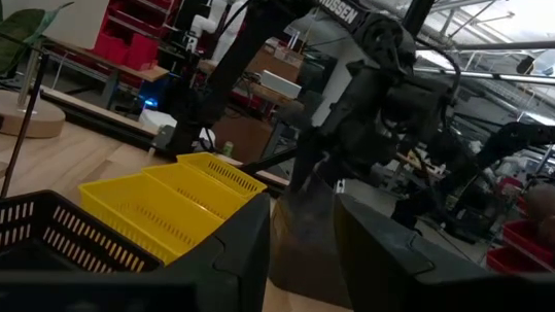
Weighing point 404,265 against point 176,67 for camera distance, the nearer is point 404,265.
The depth of point 470,79 exceeds that of point 254,104 by 1535 mm.
Between point 104,258 and point 92,27, the more distant from the lens is point 92,27.
The camera sees point 14,36 at a depth of 354 mm.
